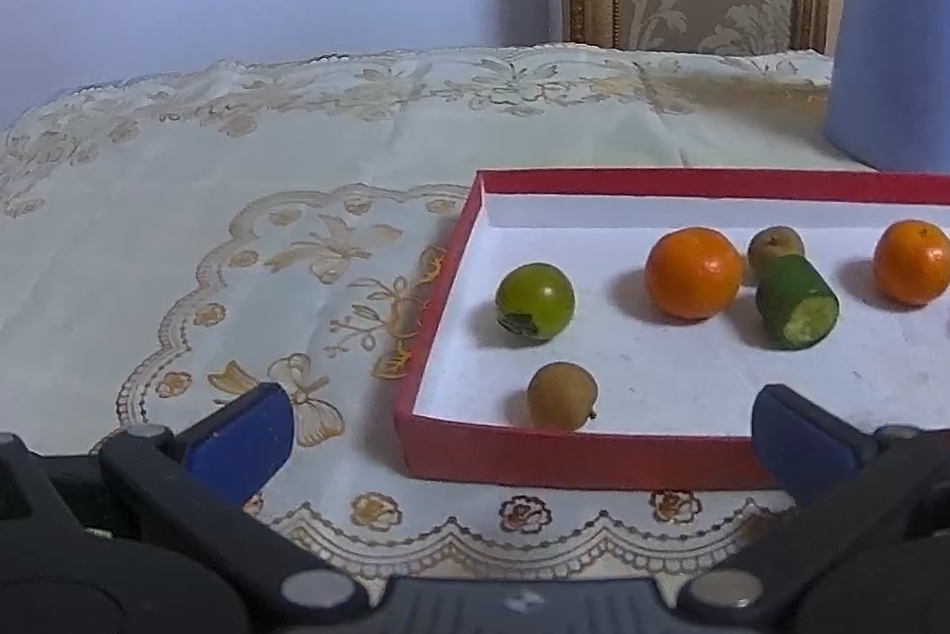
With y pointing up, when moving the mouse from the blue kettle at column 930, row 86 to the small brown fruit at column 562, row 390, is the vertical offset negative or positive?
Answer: Negative.
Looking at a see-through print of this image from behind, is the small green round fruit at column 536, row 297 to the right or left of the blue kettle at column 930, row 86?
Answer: Right.
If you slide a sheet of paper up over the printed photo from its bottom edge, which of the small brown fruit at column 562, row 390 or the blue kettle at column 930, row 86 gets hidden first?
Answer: The small brown fruit.
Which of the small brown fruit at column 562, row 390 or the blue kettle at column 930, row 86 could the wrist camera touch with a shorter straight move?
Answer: The small brown fruit.
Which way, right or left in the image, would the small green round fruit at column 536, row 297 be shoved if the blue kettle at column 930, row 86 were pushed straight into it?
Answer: Left.
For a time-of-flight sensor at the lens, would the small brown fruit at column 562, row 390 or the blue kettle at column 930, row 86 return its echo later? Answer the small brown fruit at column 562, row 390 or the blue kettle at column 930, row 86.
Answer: The blue kettle.
